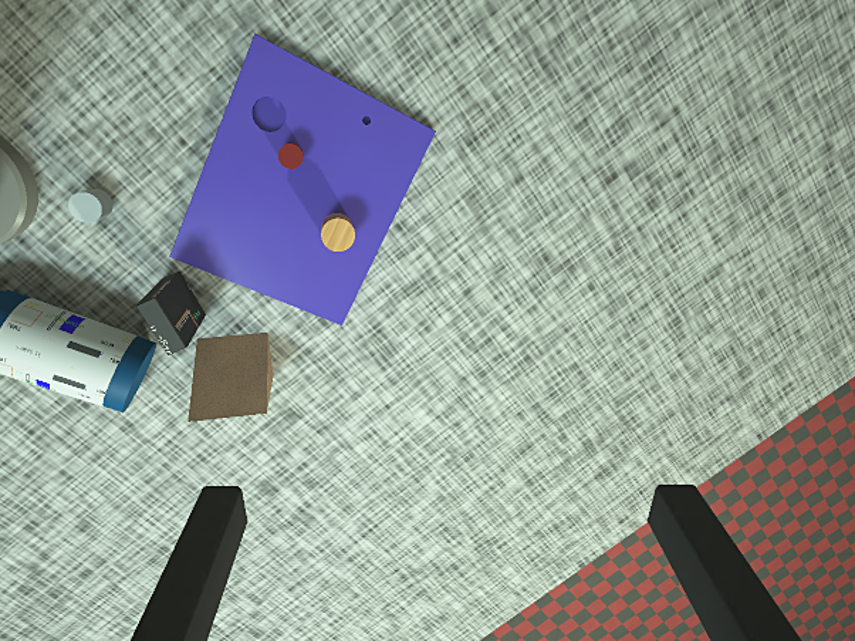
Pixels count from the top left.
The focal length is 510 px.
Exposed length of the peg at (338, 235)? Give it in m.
0.026 metres.
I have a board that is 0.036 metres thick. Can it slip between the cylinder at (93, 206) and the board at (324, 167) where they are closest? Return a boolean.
True
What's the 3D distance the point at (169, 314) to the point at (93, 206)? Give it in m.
0.101 metres.
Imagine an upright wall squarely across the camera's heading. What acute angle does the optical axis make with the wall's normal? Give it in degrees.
66 degrees.
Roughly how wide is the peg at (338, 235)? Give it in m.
0.027 metres.
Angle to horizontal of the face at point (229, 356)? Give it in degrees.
57 degrees.
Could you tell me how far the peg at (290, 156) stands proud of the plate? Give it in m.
0.018 metres.
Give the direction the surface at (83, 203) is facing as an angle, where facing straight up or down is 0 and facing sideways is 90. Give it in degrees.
0 degrees.
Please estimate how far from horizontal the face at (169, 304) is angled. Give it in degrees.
89 degrees.
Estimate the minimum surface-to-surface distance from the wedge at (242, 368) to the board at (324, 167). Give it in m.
0.034 metres.
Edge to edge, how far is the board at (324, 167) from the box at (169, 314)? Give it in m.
0.010 metres.
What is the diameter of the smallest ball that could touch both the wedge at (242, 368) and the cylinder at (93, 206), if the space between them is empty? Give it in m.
0.121 metres.
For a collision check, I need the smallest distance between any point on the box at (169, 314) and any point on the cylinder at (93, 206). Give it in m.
0.063 metres.
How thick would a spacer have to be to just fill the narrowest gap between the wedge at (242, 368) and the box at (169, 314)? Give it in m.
0.017 metres.
